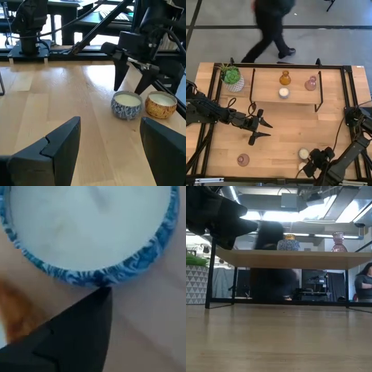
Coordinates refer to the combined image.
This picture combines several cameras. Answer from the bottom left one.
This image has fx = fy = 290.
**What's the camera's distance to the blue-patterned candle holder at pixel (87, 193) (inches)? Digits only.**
4.0

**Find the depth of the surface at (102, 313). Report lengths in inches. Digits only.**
3.5

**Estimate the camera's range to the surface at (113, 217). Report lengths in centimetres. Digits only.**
10.0

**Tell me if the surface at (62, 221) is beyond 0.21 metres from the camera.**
No.

